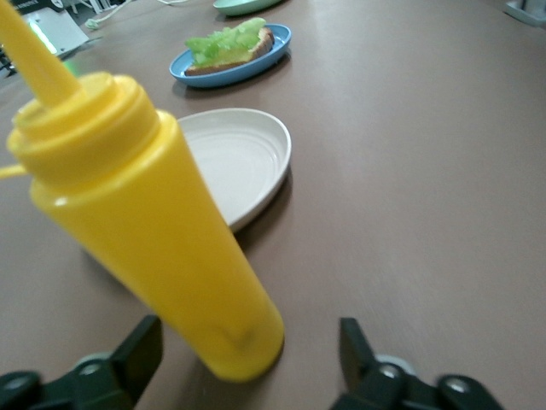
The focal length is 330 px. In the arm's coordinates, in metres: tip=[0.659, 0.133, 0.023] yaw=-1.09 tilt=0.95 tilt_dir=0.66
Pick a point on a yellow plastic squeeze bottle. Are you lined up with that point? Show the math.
Yellow plastic squeeze bottle: at (108, 160)
Spot straight below the gripper: (253, 326)
Offset right in the image ~ -0.002 m
Offset up in the image ~ -0.012 m (measured in the arm's xy plane; from this camera angle, the point appears above the landing spot)
Image right, in the arm's axes = (cos(yaw), sin(yaw)) = (cos(-1.09), sin(-1.09)) = (0.462, -0.887)
Image up, in the arm's axes = (-sin(yaw), cos(yaw)) = (0.887, 0.462)
Move = offset right * image right + offset up * image up = -0.002 * (0.462, -0.887) + (-0.012) * (0.887, 0.462) = (-0.012, -0.004) m
Goal = tip + move = (0.659, 0.133) + (-0.012, -0.004) = (0.647, 0.129) m
Length of the move = sqrt((-0.012)**2 + (-0.004)**2) = 0.013 m
Lined up (within 0.02 m)? 0.013 < 0.02, so yes
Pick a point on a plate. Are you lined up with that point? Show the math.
Plate: at (240, 145)
Spot straight below the gripper: (253, 326)
Offset right in the image ~ -0.027 m
Offset up in the image ~ 0.205 m
Image right, in the arm's axes = (cos(yaw), sin(yaw)) = (cos(-1.09), sin(-1.09)) = (0.462, -0.887)
Image up, in the arm's axes = (-sin(yaw), cos(yaw)) = (0.887, 0.462)
Move = offset right * image right + offset up * image up = -0.027 * (0.462, -0.887) + 0.205 * (0.887, 0.462) = (0.169, 0.119) m
Goal = tip + move = (0.659, 0.133) + (0.169, 0.119) = (0.828, 0.252) m
Length of the move = sqrt(0.169**2 + 0.119**2) = 0.207 m
Lined up (within 0.02 m)? 0.207 >= 0.02, so no
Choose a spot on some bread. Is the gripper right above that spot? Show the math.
Bread: at (264, 46)
Spot straight below the gripper: (253, 326)
Offset right in the image ~ -0.001 m
Offset up in the image ~ 0.446 m
Image right, in the arm's axes = (cos(yaw), sin(yaw)) = (cos(-1.09), sin(-1.09)) = (0.462, -0.887)
Image up, in the arm's axes = (-sin(yaw), cos(yaw)) = (0.887, 0.462)
Move = offset right * image right + offset up * image up = -0.001 * (0.462, -0.887) + 0.446 * (0.887, 0.462) = (0.395, 0.207) m
Goal = tip + move = (0.659, 0.133) + (0.395, 0.207) = (1.054, 0.340) m
Length of the move = sqrt(0.395**2 + 0.207**2) = 0.446 m
Lined up (within 0.02 m)? 0.446 >= 0.02, so no
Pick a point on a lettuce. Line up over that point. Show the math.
Lettuce: at (226, 46)
Spot straight below the gripper: (253, 326)
Offset right in the image ~ -0.052 m
Offset up in the image ~ 0.428 m
Image right, in the arm's axes = (cos(yaw), sin(yaw)) = (cos(-1.09), sin(-1.09)) = (0.462, -0.887)
Image up, in the arm's axes = (-sin(yaw), cos(yaw)) = (0.887, 0.462)
Move = offset right * image right + offset up * image up = -0.052 * (0.462, -0.887) + 0.428 * (0.887, 0.462) = (0.356, 0.244) m
Goal = tip + move = (0.659, 0.133) + (0.356, 0.244) = (1.015, 0.377) m
Length of the move = sqrt(0.356**2 + 0.244**2) = 0.432 m
Lined up already (within 0.02 m)? 0.432 >= 0.02, so no
